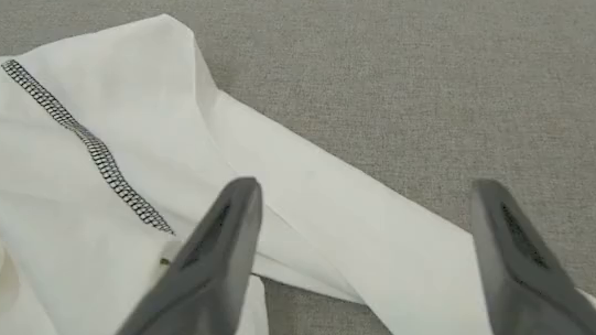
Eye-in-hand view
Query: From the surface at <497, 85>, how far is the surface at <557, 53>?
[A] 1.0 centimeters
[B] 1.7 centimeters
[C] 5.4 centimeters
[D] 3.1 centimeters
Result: [C] 5.4 centimeters
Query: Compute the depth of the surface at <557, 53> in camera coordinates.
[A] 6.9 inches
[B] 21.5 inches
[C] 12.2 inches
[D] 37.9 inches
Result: [C] 12.2 inches
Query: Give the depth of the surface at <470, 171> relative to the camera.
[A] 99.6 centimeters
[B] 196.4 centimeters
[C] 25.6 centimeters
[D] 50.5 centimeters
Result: [C] 25.6 centimeters
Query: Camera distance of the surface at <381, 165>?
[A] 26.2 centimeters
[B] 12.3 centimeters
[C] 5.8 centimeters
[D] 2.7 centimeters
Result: [A] 26.2 centimeters
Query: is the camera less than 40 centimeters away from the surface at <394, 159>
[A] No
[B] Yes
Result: [B] Yes
